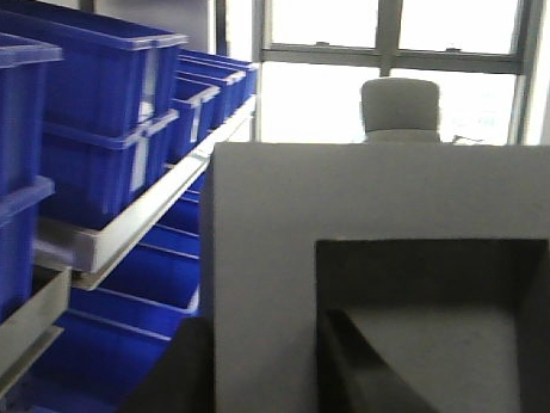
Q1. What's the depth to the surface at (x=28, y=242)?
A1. About 0.683 meters.

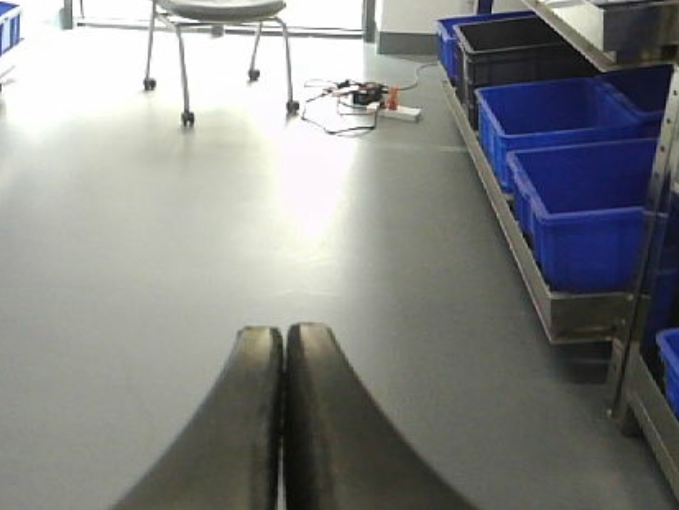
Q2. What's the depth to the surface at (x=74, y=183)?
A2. About 2.526 meters.

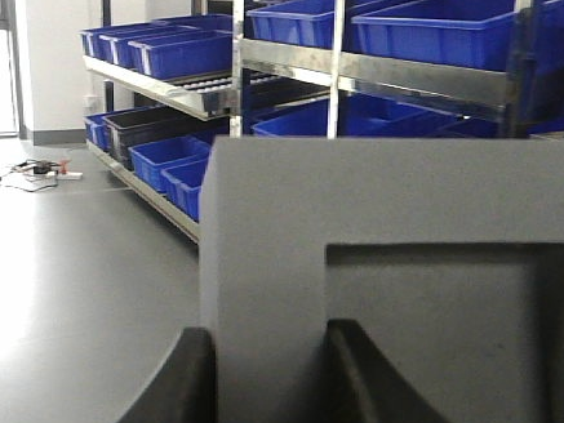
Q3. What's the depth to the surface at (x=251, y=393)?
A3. About 0.110 meters.

